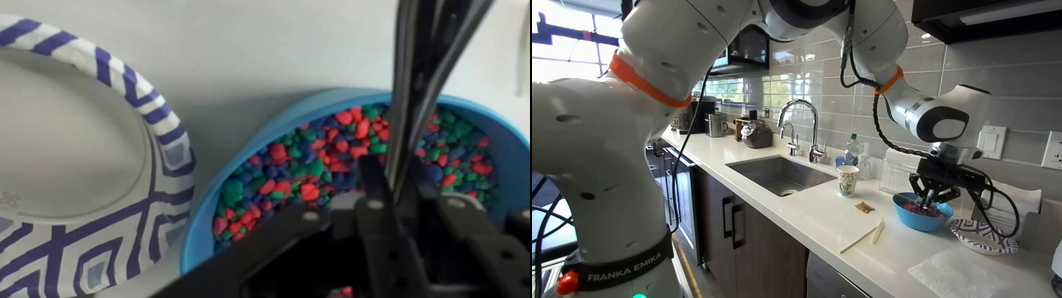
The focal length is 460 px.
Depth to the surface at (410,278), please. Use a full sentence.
The distance from the camera to the surface at (410,278) is 3.5 in.

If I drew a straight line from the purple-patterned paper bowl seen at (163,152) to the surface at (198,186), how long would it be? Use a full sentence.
Measured in 3D, the distance from the purple-patterned paper bowl seen at (163,152) to the surface at (198,186) is 2.3 in.

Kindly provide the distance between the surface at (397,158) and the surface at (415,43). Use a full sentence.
Measured point to point, the surface at (397,158) and the surface at (415,43) are 1.6 in apart.

